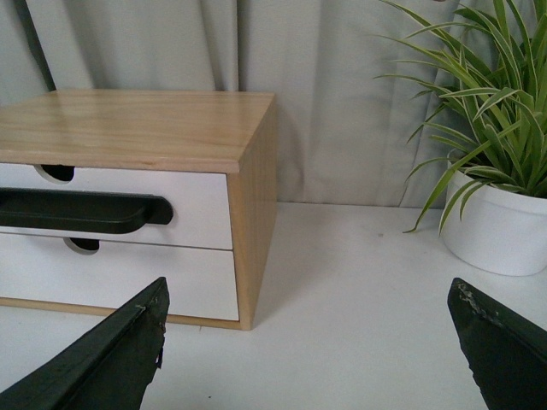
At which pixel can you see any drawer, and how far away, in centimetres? 197,201, 30.0 centimetres
